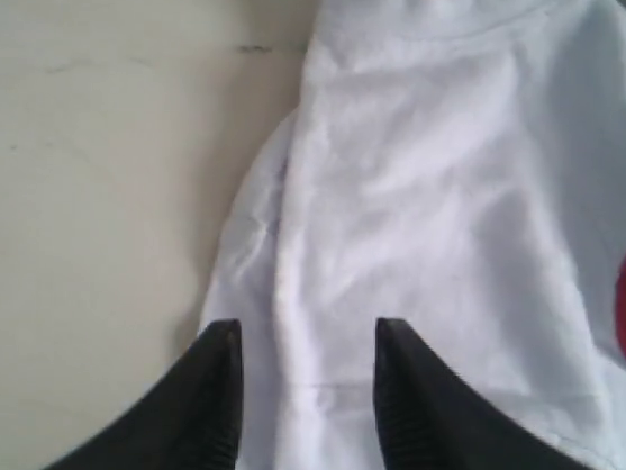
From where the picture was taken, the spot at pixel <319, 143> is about 21 cm away.
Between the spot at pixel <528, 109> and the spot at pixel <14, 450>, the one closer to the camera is the spot at pixel <14, 450>.
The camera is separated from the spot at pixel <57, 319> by 18 cm.
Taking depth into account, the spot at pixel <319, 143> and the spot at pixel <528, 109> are 10 cm apart.
